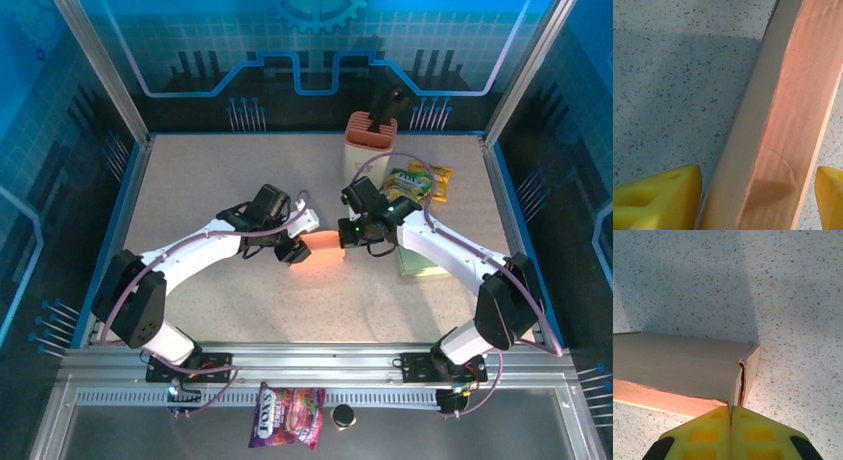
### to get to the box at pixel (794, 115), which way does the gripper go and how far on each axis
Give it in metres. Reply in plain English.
0.015 m right, 0.024 m up and 0.012 m forward to reach the box at pixel (794, 115).

